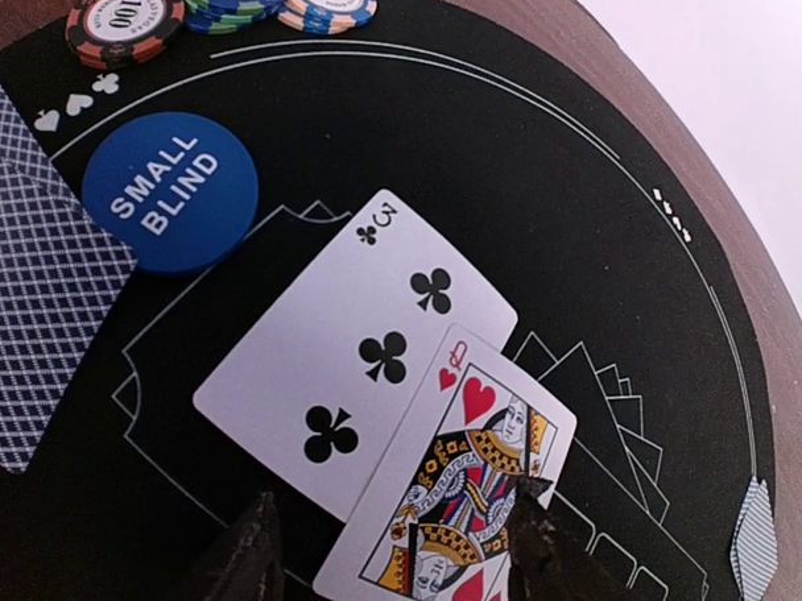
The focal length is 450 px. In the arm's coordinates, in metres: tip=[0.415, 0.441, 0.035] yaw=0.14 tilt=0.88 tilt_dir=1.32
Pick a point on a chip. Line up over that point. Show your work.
Chip: at (129, 17)
Spot straight below the gripper: (370, 513)
Gap right in the image ≈ -0.088 m
Gap up in the image ≈ 0.136 m
Image right, in the arm's axes = (cos(yaw), sin(yaw)) = (cos(0.14), sin(0.14)) = (0.990, 0.140)
Image up, in the arm's axes = (-sin(yaw), cos(yaw)) = (-0.140, 0.990)
Move = gap right · image right + gap up · image up = -0.088 · (0.990, 0.140) + 0.136 · (-0.140, 0.990) = (-0.106, 0.122) m
New position = tip + move = (0.415, 0.441) + (-0.106, 0.122) = (0.309, 0.563) m
Length of the move = √((-0.106)² + 0.122²) = 0.162 m
Already lined up (within 0.02 m)? 0.162 ≥ 0.02, so no
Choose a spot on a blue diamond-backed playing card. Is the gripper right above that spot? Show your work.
Blue diamond-backed playing card: at (44, 274)
Spot straight below the gripper: (370, 513)
Gap right in the image ≈ -0.087 m
Gap up in the image ≈ 0.052 m
Image right, in the arm's axes = (cos(yaw), sin(yaw)) = (cos(0.14), sin(0.14)) = (0.990, 0.140)
Image up, in the arm's axes = (-sin(yaw), cos(yaw)) = (-0.140, 0.990)
Move = gap right · image right + gap up · image up = -0.087 · (0.990, 0.140) + 0.052 · (-0.140, 0.990) = (-0.093, 0.039) m
New position = tip + move = (0.415, 0.441) + (-0.093, 0.039) = (0.322, 0.480) m
Length of the move = √((-0.093)² + 0.039²) = 0.101 m
Lined up (within 0.02 m)? 0.101 ≥ 0.02, so no
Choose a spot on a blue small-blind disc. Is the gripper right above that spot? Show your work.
Blue small-blind disc: at (170, 179)
Spot straight below the gripper: (370, 513)
Gap right in the image ≈ -0.059 m
Gap up in the image ≈ 0.082 m
Image right, in the arm's axes = (cos(yaw), sin(yaw)) = (cos(0.14), sin(0.14)) = (0.990, 0.140)
Image up, in the arm's axes = (-sin(yaw), cos(yaw)) = (-0.140, 0.990)
Move = gap right · image right + gap up · image up = -0.059 · (0.990, 0.140) + 0.082 · (-0.140, 0.990) = (-0.070, 0.073) m
New position = tip + move = (0.415, 0.441) + (-0.070, 0.073) = (0.345, 0.514) m
Length of the move = √((-0.070)² + 0.073²) = 0.101 m
Lined up (within 0.02 m)? 0.101 ≥ 0.02, so no
